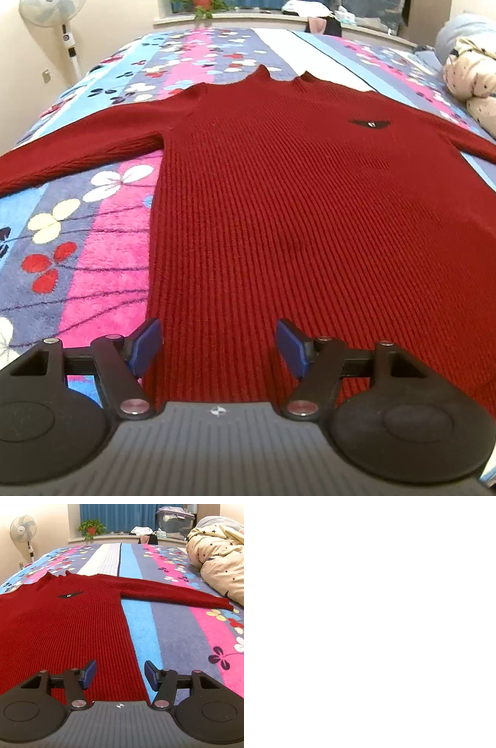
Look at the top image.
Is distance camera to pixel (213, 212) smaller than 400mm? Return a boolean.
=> true
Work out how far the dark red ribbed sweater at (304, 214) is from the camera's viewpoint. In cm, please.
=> about 25.7cm
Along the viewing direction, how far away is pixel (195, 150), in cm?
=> about 31.7cm
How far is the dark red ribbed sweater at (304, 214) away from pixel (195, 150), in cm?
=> about 15.2cm
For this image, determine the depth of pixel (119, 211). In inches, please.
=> about 10.6in
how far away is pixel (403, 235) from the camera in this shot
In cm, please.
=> about 24.7cm
